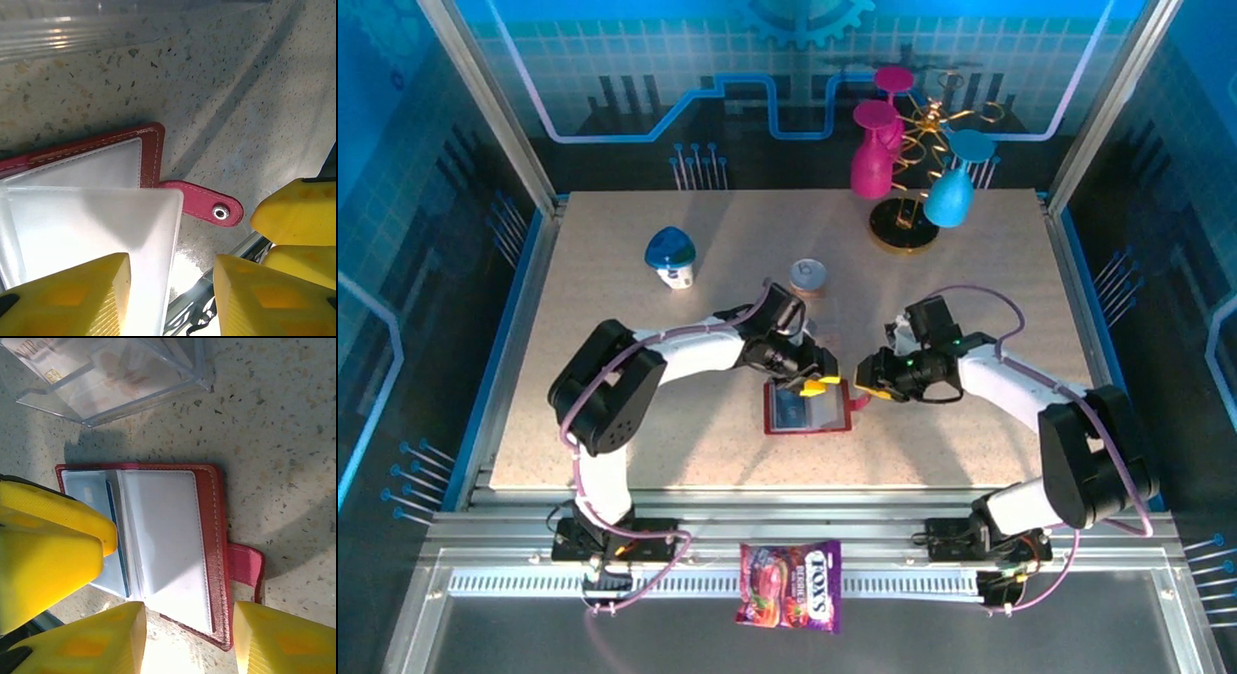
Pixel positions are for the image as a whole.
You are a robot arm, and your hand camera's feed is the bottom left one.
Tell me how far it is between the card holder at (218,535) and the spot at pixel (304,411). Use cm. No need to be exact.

approximately 7 cm

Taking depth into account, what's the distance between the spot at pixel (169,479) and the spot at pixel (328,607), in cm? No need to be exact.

approximately 9 cm

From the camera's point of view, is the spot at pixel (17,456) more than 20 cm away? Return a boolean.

true

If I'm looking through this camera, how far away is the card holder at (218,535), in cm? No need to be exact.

approximately 14 cm

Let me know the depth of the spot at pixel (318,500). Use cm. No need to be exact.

approximately 11 cm

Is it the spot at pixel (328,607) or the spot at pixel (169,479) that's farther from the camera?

the spot at pixel (169,479)

